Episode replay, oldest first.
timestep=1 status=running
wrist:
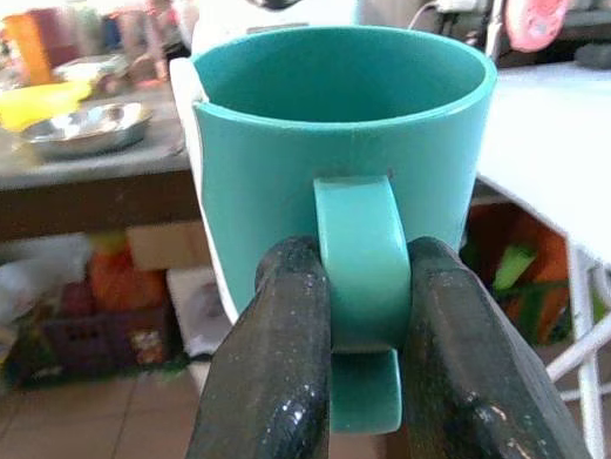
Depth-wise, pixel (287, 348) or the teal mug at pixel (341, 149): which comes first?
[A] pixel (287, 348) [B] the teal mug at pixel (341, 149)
A
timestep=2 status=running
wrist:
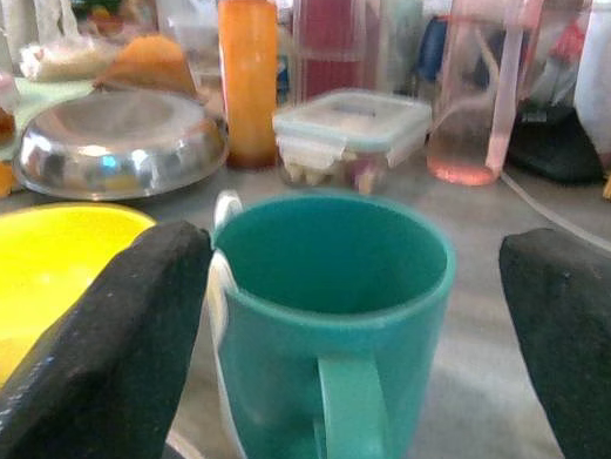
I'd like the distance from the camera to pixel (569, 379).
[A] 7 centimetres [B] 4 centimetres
A
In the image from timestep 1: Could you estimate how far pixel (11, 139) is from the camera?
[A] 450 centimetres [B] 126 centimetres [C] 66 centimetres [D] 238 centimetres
C
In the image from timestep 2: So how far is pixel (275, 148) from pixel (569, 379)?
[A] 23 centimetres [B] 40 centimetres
B
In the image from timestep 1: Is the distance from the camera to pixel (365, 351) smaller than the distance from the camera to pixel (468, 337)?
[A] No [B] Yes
A
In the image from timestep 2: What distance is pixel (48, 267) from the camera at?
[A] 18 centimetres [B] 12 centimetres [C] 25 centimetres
C
